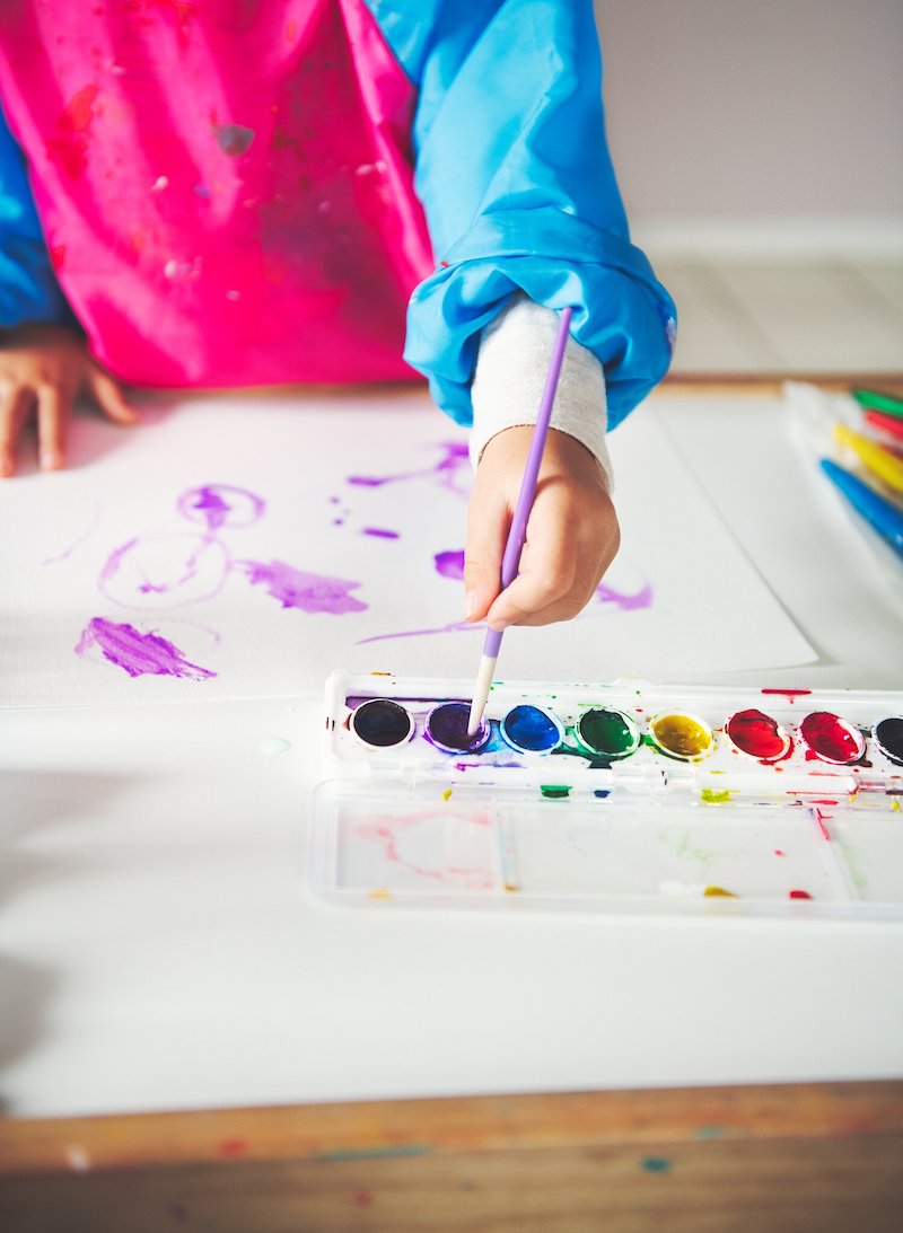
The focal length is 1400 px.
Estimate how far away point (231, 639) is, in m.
0.512
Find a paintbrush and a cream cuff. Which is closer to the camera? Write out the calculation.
Paintbrush: at (519, 522), depth ≈ 43.8 cm
Cream cuff: at (527, 381), depth ≈ 49.8 cm
Compare the depths: 43.8 < 49.8
Closer to the camera: paintbrush
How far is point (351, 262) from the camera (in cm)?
63.3
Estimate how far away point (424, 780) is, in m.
0.457
